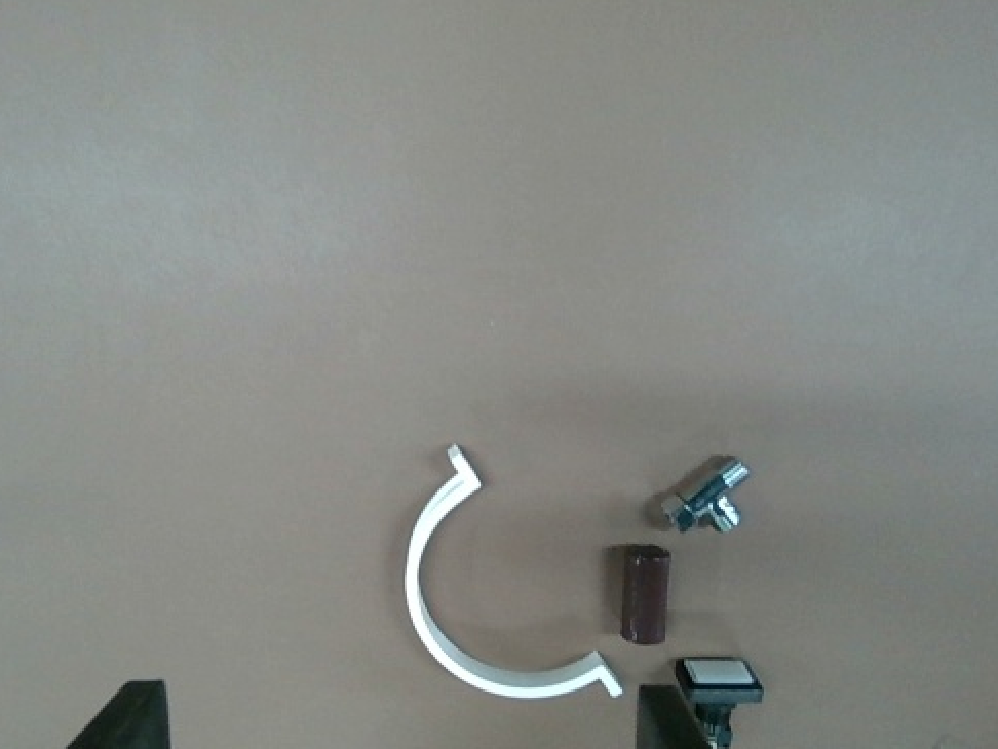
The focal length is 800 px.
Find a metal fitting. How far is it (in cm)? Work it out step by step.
Location: (699, 501)
Endpoints: (675, 527), (748, 474)
Apparent size = sqrt((748 - 675)^2 + (527 - 474)^2) = 90 px
Actual size ≈ 5.9 cm
Depth = focal length * actual size / apparent size = 800 * 5.9 / 90 = 52.4 cm
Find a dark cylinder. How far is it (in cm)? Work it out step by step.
Location: (643, 559)
Endpoints: (642, 643), (648, 547)
Apparent size = sqrt((648 - 642)^2 + (643 - 547)^2) = 96 px
Actual size ≈ 6.4 cm
Depth = focal length * actual size / apparent size = 800 * 6.4 / 96 = 53.3 cm
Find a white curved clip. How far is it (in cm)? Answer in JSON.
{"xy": [502, 682], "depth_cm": 53.3}
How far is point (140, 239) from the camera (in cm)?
49.9
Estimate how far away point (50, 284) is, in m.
0.50
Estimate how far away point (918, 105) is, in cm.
49.4
